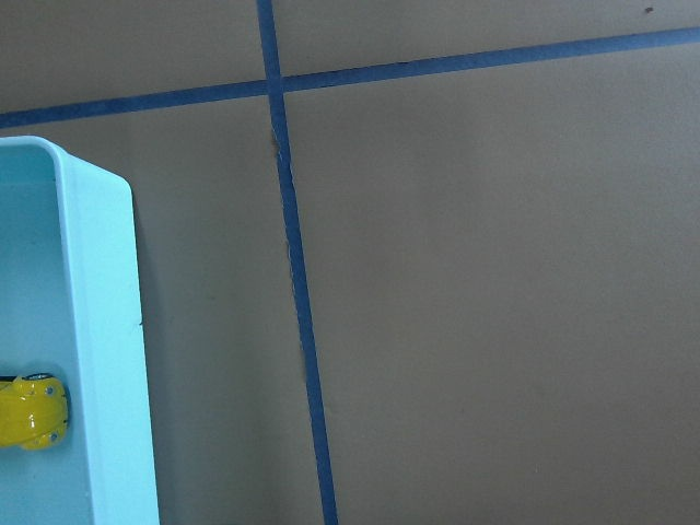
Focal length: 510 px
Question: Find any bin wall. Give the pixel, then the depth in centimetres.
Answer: column 109, row 350, 29.7 centimetres

